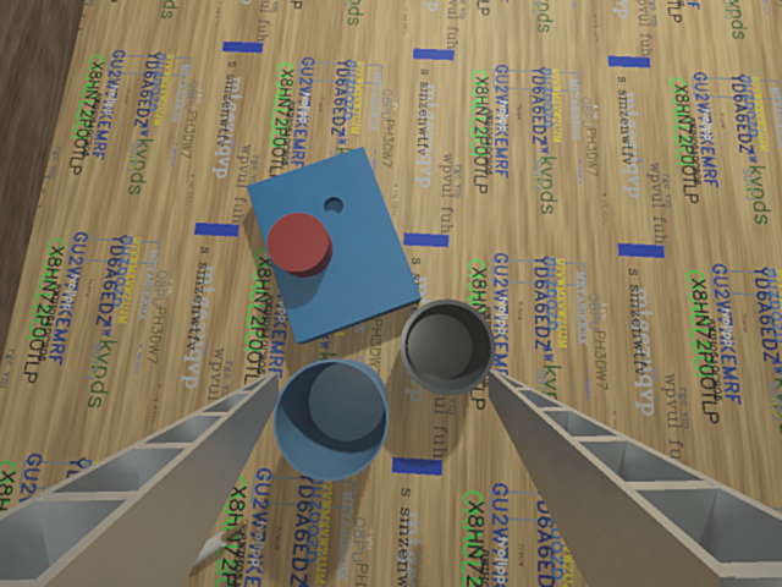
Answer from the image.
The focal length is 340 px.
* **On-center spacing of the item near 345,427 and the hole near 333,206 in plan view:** 5.2 in
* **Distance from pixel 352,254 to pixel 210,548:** 8.0 in
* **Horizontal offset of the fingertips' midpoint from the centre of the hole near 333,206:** 4.7 in
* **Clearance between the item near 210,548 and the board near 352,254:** 4.5 in
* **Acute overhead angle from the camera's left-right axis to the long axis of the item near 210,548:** 34 deg
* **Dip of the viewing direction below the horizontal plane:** 81 deg
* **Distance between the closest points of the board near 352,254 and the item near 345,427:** 0.7 in
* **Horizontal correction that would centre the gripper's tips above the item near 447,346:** 1.6 in
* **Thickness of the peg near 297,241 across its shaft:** 1.5 in
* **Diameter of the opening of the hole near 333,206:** 0.5 in
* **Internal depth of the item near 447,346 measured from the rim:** 1.4 in
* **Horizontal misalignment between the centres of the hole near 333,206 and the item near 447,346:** 4.7 in
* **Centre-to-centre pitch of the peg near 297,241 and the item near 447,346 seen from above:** 4.4 in
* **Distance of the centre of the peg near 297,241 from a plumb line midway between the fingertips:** 3.9 in
